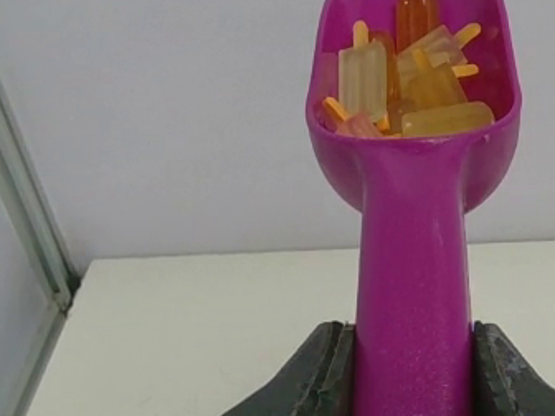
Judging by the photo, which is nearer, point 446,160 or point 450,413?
point 450,413

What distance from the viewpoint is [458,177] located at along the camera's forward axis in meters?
0.154

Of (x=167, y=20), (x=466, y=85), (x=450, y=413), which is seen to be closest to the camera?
(x=450, y=413)

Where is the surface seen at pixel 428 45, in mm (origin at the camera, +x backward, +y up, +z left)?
(-210, 48, -45)

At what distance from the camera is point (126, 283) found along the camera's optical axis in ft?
2.750

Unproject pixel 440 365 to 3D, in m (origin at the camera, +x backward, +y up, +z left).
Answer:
(-0.118, -0.027, -0.028)

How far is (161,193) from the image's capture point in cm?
81.6

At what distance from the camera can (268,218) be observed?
0.820 metres

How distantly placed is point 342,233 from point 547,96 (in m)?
0.274

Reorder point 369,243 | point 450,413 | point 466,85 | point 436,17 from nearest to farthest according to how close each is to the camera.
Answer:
point 450,413
point 369,243
point 466,85
point 436,17

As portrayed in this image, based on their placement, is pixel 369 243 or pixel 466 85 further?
pixel 466 85

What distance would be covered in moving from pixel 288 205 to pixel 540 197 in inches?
11.04

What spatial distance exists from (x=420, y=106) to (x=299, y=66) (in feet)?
1.719

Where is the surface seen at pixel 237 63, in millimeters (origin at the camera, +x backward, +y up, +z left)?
(-714, 137, 35)

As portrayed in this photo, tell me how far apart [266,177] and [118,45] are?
192 millimetres

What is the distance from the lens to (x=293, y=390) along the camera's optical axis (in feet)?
0.337

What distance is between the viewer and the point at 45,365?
2.592ft

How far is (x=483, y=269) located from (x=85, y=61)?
17.77 inches

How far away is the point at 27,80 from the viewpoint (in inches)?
29.55

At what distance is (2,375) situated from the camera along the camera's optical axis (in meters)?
0.766

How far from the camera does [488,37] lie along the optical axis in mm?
207

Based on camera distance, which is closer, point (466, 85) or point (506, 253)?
point (466, 85)

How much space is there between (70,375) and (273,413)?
68.1 centimetres
